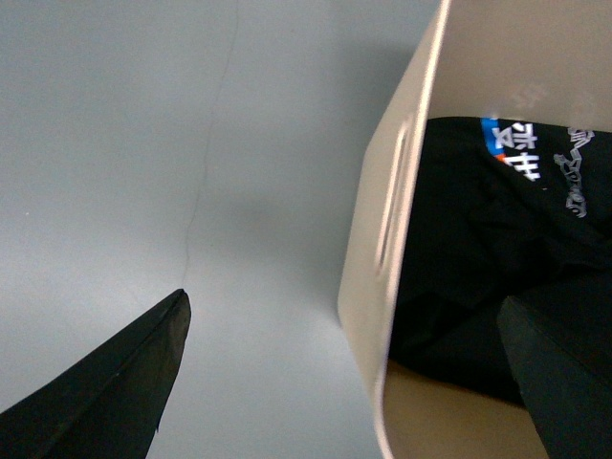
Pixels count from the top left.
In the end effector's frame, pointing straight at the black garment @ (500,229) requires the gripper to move down.
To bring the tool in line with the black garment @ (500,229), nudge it right.
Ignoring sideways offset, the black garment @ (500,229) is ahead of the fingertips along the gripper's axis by 21.4 cm.
